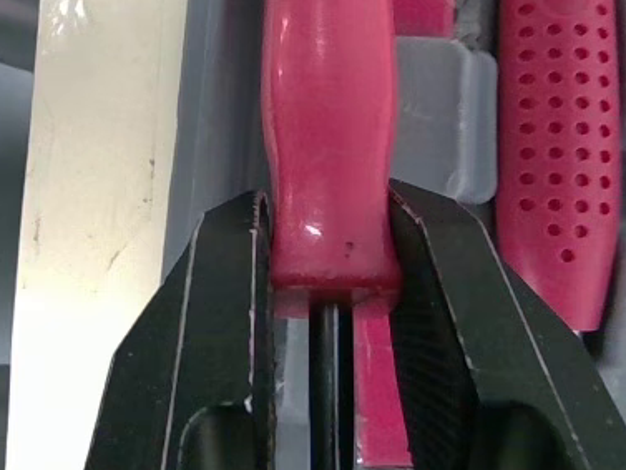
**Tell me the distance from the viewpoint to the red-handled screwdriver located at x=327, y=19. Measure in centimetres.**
Depth: 8.9 cm.

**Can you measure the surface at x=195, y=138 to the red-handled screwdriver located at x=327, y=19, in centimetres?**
Roughly 3.8 cm in a straight line.

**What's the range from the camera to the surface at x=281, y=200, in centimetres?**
It's roughly 8.6 cm from the lens.

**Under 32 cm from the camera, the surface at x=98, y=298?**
Yes

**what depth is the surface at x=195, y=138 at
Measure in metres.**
0.117 m from the camera.

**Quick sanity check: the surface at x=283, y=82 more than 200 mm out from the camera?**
No

